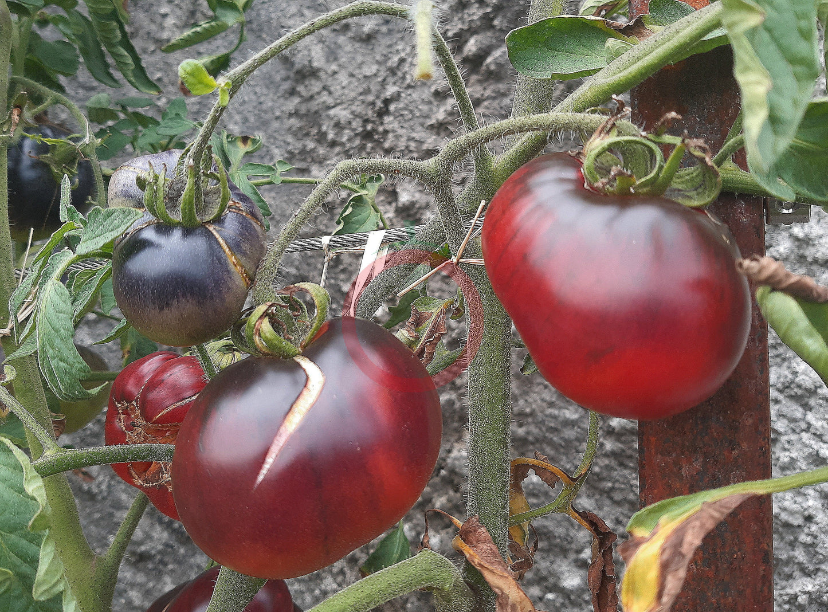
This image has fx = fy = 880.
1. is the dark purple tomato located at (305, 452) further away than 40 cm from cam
No.
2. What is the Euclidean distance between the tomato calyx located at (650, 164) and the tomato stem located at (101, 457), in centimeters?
roughly 19.7 cm
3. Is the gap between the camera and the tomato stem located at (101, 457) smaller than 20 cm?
No.
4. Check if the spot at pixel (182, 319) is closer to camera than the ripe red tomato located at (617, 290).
No.
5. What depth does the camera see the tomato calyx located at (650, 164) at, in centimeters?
Depth: 24.3 cm.
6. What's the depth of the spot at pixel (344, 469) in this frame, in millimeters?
227 mm or so.
